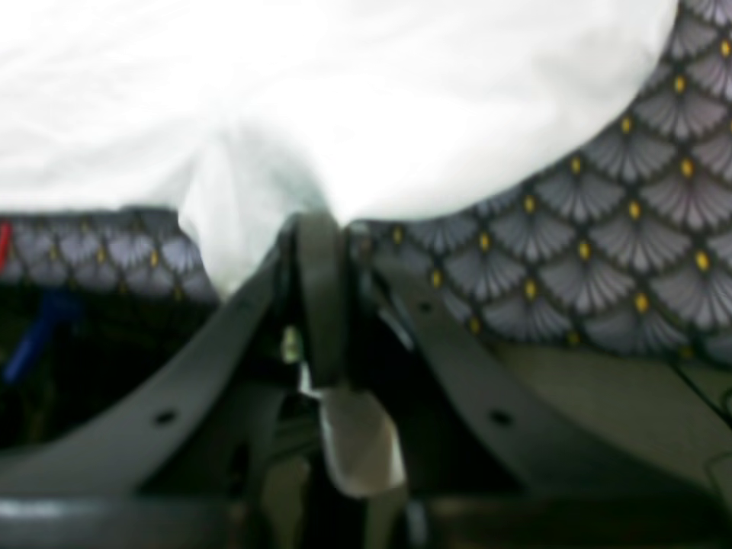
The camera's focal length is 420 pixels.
Question: What's the z-distance of the spot at pixel [2, 268] from the camera, in centimeters?
Answer: 28.1 cm.

Question: Depth to the spot at pixel [555, 306], please. Report lengths in centimeters.
Answer: 17.4 cm.

Question: how far is it the spot at pixel [731, 191] to the spot at pixel [555, 306]
Report lengths in centimeters.
Answer: 7.9 cm.

Question: Less than 24 cm from the camera: is that where the spot at pixel [731, 191] is?
Answer: Yes.

Question: What is the direct line distance between the spot at pixel [2, 268] and the spot at pixel [621, 180], in centimeters?
Answer: 38.2 cm.

Question: What is the distance between the camera and the spot at pixel [621, 180], in centimeters?
Answer: 18.1 cm.

Question: the depth at the spot at pixel [551, 316], in centimeters?
Answer: 17.4 cm.

